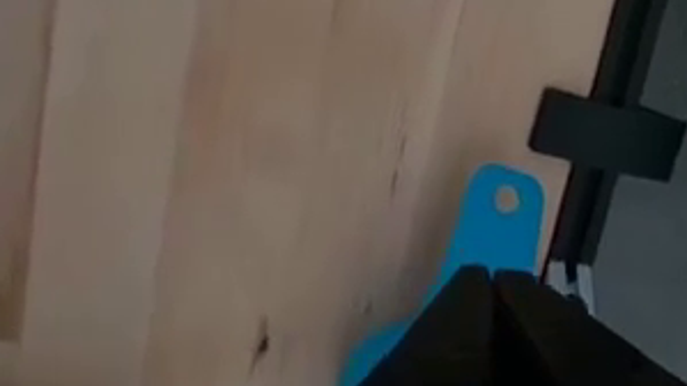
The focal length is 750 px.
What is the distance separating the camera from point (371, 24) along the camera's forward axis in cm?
27.2

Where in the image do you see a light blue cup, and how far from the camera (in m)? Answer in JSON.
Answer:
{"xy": [490, 237], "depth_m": 0.262}

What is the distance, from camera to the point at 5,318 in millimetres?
297

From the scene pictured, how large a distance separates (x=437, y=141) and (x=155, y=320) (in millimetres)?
130

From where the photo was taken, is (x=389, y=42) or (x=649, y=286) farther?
(x=649, y=286)

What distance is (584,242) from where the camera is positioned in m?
0.299

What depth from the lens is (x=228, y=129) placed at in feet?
0.919

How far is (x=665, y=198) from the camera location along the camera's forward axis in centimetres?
119.4

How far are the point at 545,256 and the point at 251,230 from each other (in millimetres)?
119

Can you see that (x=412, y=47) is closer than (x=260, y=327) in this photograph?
Yes

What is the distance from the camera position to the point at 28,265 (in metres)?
0.291

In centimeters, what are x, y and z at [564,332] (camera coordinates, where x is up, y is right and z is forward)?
(-1.5, 2.4, 7.8)

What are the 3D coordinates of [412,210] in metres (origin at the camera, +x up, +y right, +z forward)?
(-0.007, 0.028, 0.293)

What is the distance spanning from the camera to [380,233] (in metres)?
0.295

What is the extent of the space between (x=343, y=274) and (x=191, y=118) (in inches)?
3.30

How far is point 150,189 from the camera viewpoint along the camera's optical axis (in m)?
0.285

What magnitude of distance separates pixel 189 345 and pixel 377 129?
0.114m

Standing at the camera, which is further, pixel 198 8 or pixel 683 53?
pixel 683 53
